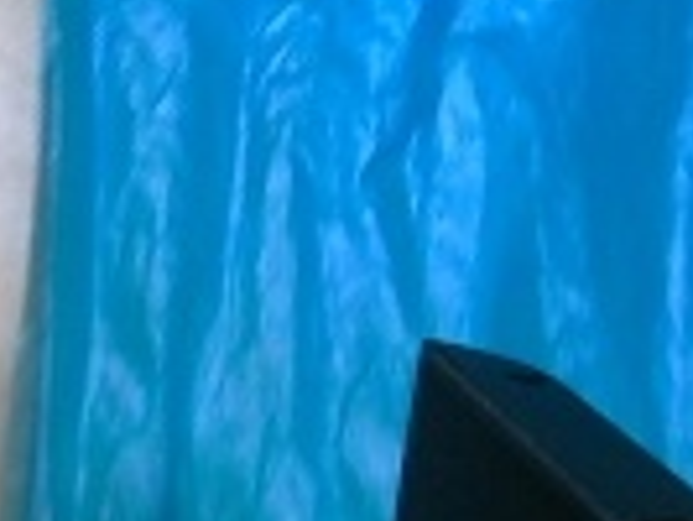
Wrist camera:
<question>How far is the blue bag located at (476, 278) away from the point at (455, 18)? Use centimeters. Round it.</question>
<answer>4</answer>
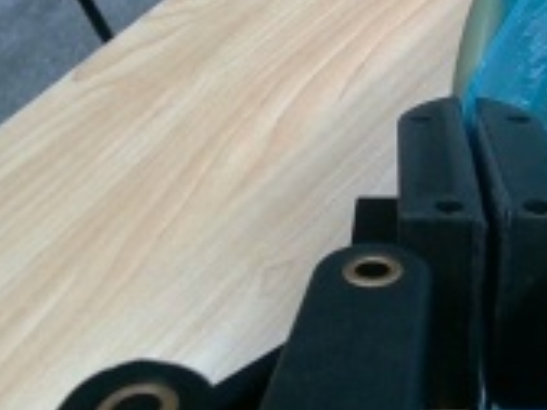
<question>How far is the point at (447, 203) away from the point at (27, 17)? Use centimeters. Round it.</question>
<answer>146</answer>
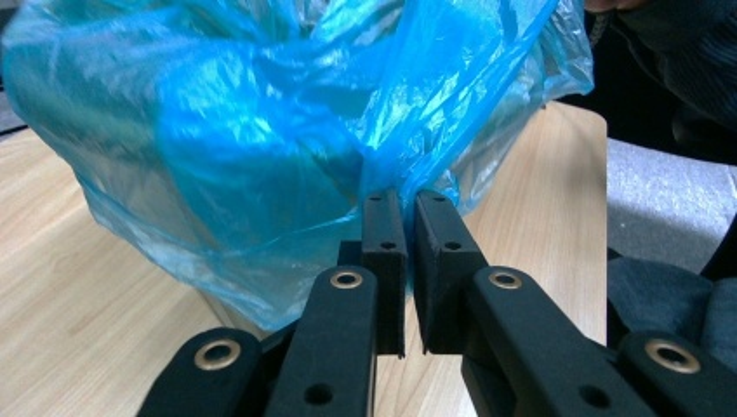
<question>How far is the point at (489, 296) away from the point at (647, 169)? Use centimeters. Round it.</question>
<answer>174</answer>
